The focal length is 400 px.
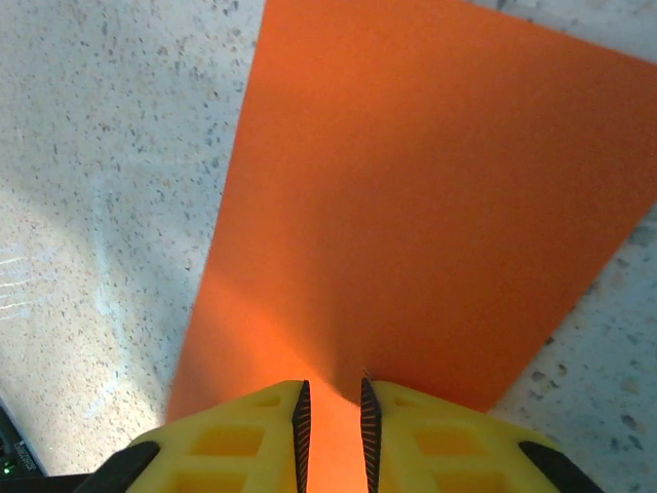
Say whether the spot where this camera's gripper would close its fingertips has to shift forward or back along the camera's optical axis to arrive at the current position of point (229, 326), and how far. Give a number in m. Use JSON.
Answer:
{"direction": "forward", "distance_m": 0.039}

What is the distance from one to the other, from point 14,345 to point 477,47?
0.433 m

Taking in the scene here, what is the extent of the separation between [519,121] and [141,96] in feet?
0.452

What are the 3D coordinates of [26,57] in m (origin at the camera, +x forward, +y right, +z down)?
(0.217, -0.165, -0.105)

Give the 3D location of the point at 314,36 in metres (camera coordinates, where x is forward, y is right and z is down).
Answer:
(0.094, -0.004, -0.050)

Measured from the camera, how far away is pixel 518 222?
0.234 ft

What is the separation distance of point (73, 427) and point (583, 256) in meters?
0.338

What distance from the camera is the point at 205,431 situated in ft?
0.224

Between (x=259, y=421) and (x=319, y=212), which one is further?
(x=319, y=212)

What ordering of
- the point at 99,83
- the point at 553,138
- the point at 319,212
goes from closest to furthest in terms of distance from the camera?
the point at 553,138
the point at 319,212
the point at 99,83

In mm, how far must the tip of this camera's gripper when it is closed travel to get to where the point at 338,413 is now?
15

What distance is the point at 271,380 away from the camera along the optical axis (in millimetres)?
122

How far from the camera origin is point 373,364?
96 mm

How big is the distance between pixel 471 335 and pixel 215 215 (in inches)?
3.58

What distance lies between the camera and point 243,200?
119 millimetres

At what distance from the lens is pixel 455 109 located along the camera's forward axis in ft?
0.248

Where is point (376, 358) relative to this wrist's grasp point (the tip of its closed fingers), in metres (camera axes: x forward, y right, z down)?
(0.002, 0.009, -0.009)

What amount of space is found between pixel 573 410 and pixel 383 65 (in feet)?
0.255

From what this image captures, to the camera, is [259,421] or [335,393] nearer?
[259,421]

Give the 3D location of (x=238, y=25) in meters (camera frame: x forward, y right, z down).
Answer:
(0.112, -0.026, -0.064)

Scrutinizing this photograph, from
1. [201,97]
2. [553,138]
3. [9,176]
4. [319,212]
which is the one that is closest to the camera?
[553,138]

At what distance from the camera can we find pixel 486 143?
0.073 m

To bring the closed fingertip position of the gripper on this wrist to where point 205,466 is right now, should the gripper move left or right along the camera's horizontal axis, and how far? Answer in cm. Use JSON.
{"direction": "left", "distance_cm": 1.9}

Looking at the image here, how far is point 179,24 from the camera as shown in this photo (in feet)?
0.424

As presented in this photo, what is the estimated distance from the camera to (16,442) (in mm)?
400

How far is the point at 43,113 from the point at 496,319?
25.0 cm

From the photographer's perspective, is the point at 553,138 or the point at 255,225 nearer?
the point at 553,138
